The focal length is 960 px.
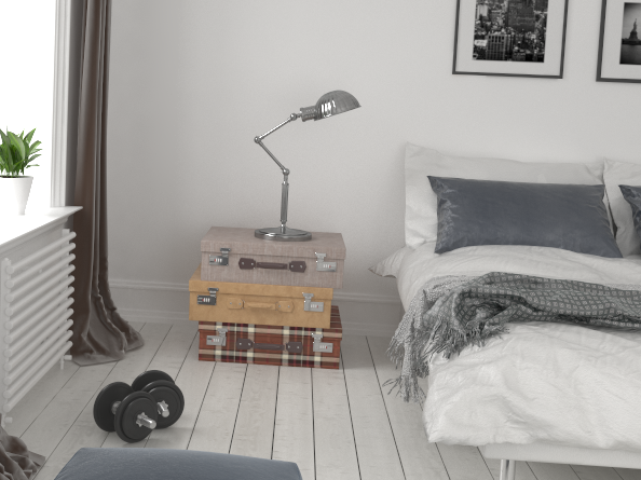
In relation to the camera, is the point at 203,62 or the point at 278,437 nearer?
the point at 278,437

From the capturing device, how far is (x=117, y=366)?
13.7 ft

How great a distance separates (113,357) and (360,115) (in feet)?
5.74

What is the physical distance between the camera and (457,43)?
4.86m

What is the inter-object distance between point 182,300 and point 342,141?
1177 millimetres

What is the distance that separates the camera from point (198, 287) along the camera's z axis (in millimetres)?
4291

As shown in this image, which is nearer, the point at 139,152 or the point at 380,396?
the point at 380,396

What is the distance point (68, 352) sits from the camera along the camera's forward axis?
14.2 feet

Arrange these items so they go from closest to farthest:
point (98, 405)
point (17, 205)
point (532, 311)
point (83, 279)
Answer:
point (532, 311) < point (98, 405) < point (17, 205) < point (83, 279)

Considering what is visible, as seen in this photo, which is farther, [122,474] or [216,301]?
[216,301]

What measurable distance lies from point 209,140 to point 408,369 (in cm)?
195

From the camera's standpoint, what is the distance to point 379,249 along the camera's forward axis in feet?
16.4

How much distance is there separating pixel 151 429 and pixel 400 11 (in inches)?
101

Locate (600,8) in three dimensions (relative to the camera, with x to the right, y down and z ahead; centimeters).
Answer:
(139, -116, 486)

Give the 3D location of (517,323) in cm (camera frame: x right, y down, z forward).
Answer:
(62, 26, 312)

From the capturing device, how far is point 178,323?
5020mm

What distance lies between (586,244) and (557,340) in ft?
5.02

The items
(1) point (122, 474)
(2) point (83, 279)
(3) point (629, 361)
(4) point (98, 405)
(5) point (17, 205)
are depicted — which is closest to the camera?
(1) point (122, 474)

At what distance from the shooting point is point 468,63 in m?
4.88

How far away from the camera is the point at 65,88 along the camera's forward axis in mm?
4110

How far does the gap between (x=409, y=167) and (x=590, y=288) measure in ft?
5.09

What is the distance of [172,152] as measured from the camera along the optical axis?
4915mm

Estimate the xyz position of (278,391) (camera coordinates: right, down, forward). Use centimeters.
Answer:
(-17, 62, 398)
